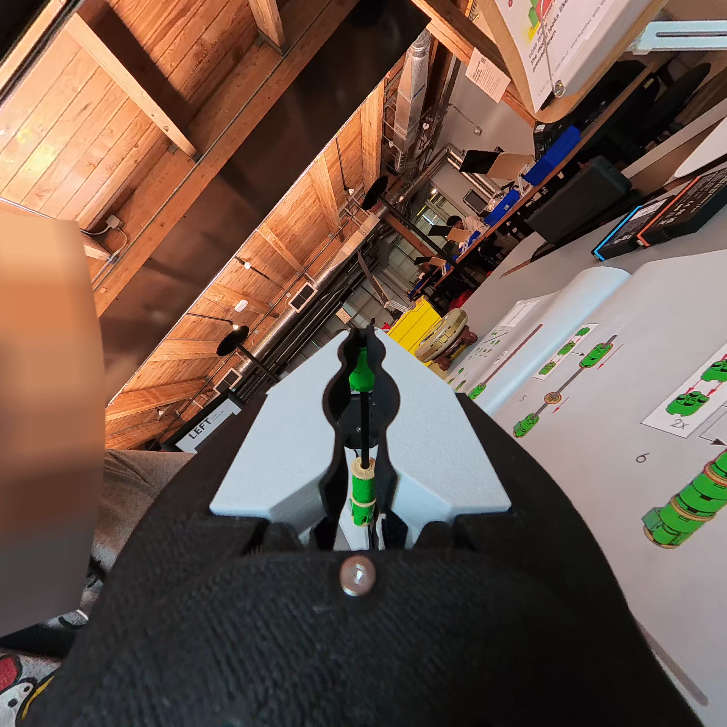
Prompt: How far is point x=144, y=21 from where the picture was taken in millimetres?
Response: Approximately 2081 mm.

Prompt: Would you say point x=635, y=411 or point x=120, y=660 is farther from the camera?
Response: Farther: point x=635, y=411

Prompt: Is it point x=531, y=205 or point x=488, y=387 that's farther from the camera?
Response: Point x=531, y=205, it's more distant.

